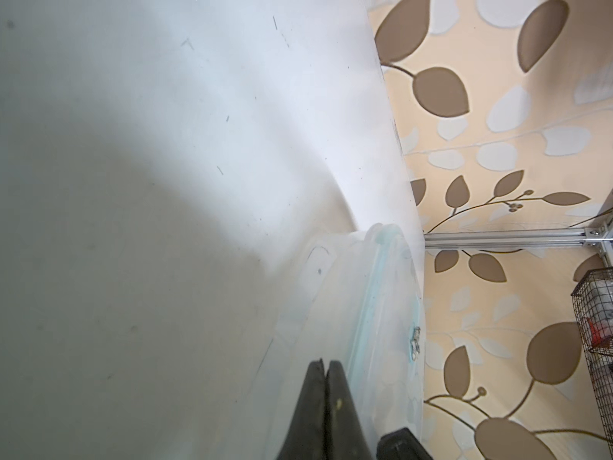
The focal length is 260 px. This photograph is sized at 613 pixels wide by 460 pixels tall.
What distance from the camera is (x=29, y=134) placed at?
7.4 cm

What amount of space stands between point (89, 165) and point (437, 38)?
0.46 metres

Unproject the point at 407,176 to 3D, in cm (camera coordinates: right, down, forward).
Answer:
(21.7, -10.5, 52.9)

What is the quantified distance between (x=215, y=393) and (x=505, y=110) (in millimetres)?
549

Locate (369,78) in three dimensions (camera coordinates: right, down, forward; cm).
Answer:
(8.4, -18.7, 33.3)

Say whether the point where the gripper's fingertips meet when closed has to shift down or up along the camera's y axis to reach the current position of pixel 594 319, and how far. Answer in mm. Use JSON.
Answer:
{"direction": "down", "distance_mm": 100}

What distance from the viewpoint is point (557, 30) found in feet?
1.04

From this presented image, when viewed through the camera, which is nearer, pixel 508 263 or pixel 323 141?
pixel 323 141

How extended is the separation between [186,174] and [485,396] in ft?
2.33

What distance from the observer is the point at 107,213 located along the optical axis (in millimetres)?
88

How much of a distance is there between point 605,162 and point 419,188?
329mm

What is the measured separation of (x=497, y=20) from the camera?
328 millimetres

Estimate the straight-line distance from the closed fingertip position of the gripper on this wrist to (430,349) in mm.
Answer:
657

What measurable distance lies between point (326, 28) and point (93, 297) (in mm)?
249

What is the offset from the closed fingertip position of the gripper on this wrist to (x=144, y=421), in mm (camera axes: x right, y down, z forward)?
(-65, 13, 1)

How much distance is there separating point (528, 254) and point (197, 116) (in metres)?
0.81

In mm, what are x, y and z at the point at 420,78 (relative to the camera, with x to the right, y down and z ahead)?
(192, -237, 413)

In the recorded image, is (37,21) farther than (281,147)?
No

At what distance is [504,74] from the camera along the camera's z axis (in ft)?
1.23

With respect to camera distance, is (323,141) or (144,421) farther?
(323,141)

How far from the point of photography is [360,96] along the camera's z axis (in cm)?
30.0

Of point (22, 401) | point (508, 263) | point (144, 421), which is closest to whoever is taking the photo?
point (22, 401)

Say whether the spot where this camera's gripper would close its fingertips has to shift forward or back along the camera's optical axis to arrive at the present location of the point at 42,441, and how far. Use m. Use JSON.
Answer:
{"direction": "back", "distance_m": 0.020}

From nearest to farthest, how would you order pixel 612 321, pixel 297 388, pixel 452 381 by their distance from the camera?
pixel 297 388, pixel 612 321, pixel 452 381

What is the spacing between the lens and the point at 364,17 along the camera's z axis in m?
0.33

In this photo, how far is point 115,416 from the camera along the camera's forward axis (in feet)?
0.29

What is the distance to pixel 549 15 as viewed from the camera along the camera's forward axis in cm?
30.8
